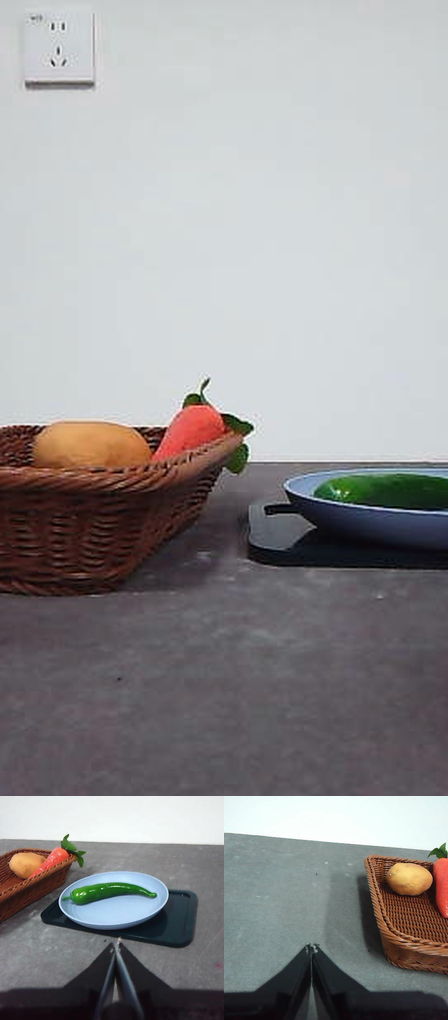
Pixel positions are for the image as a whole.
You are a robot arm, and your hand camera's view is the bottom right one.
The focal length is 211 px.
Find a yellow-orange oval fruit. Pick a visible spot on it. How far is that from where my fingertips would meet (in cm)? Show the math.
Where the fingertips would meet: pixel (311, 950), depth ≈ 13.3 cm
Yellow-orange oval fruit: pixel (409, 879), depth ≈ 38.1 cm
Ahead = object depth − fingertip depth = 38.1 − 13.3 = 24.8 cm
Right of the fingertips ≈ 17.6 cm
Down from the fingertips ≈ -7.8 cm
Total distance = √(ahead² + right² + down²) = √(24.8² + 17.6² + (-7.8)²) = 31.4 cm
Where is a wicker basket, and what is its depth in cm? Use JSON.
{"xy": [401, 950], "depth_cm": 24.9}
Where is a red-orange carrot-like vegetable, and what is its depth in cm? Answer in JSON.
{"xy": [444, 885], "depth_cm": 38.7}
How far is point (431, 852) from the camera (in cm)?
46.5
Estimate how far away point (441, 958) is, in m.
0.25
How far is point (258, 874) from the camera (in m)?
0.47
